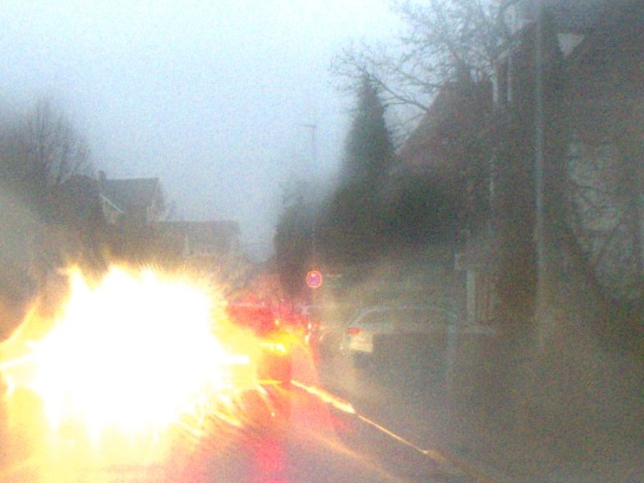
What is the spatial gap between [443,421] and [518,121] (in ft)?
21.6

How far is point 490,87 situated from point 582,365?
569 cm

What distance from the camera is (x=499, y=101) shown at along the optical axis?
24017 mm

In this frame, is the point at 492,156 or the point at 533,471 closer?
the point at 533,471

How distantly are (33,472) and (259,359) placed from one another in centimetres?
650

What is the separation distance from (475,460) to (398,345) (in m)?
20.2

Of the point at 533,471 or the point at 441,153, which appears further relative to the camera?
the point at 441,153

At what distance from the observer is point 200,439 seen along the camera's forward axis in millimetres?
19827

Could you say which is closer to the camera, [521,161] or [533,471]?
[533,471]

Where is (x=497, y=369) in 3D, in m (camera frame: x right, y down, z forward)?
(3.02, 2.12, 25.39)

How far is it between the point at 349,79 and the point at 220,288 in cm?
3460

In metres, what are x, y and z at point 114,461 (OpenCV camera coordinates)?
(-2.11, 2.13, 14.66)

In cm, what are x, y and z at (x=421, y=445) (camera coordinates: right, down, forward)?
(116, 225, 1688)

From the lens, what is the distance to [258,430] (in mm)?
19827

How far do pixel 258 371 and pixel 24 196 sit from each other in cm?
4956

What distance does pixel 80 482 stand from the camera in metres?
13.0

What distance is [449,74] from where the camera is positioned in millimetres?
24999

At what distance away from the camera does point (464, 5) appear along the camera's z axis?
2265 centimetres

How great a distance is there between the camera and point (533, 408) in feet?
73.1

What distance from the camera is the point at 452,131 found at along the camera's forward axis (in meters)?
24.0

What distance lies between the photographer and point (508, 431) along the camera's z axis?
17574 mm
